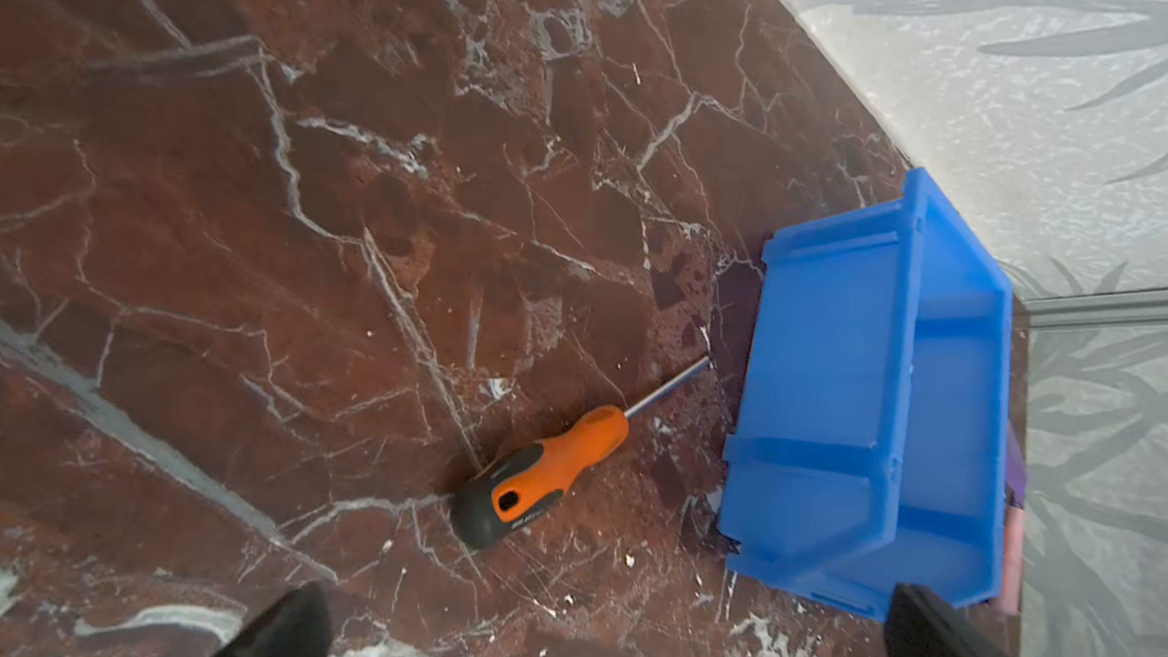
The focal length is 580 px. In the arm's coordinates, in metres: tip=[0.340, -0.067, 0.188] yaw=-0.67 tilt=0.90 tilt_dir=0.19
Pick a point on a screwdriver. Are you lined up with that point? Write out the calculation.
Screwdriver: pixel (543, 474)
Where the gripper would land if lowered straight down: (314, 490)
Offset right in the image ≈ 0.088 m
Offset up in the image ≈ 0.001 m
Image right, in the arm's axes = (cos(yaw), sin(yaw)) = (cos(-0.67), sin(-0.67)) = (0.784, -0.621)
Image up, in the arm's axes = (-sin(yaw), cos(yaw)) = (0.621, 0.784)
Move = offset right * image right + offset up * image up = 0.088 * (0.784, -0.621) + 0.001 * (0.621, 0.784) = (0.070, -0.054) m
Goal = tip + move = (0.340, -0.067) + (0.070, -0.054) = (0.410, -0.121) m
Length of the move = sqrt(0.070^2 + (-0.054)^2) = 0.088 m
Lined up (within 0.02 m)? 0.088 >= 0.02, so no
